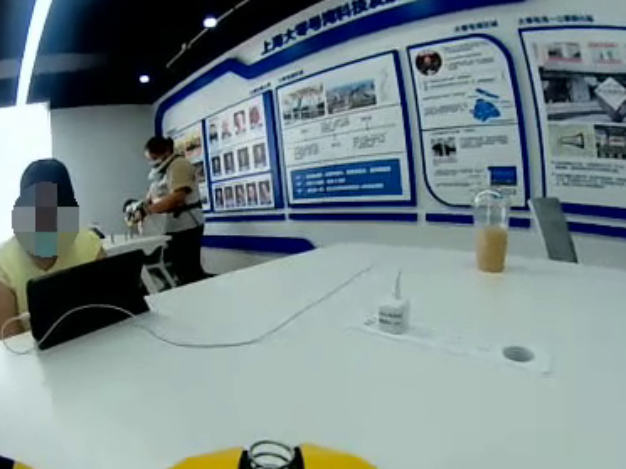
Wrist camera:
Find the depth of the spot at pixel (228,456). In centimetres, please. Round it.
Around 8 cm.

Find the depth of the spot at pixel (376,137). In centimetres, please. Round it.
Around 238 cm.

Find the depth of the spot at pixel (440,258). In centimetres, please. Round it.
Around 88 cm.

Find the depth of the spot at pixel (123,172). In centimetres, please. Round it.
Around 428 cm.

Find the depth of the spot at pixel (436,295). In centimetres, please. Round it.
Around 59 cm.

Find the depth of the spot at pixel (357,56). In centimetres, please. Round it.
Around 233 cm.

